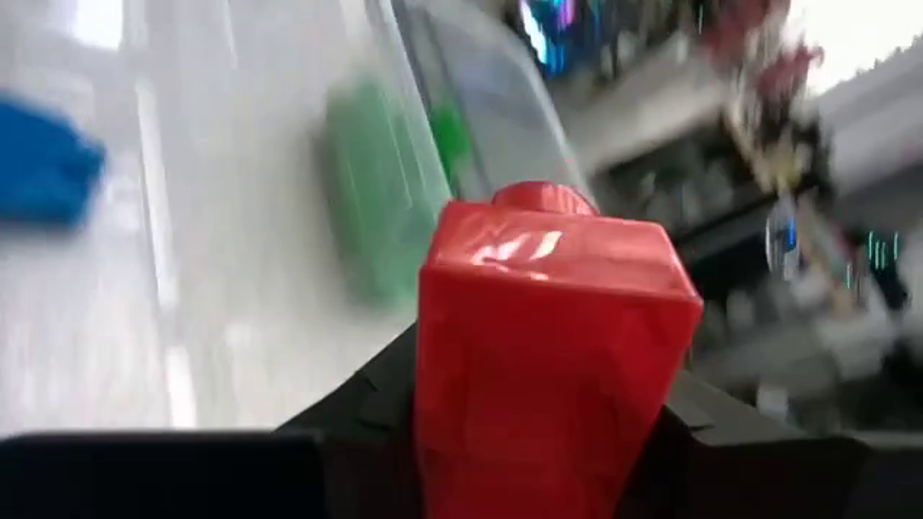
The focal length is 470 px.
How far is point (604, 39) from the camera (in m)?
3.01
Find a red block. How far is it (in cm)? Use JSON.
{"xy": [563, 303], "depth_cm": 6.0}
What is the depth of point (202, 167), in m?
0.35
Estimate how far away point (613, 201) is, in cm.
287.2
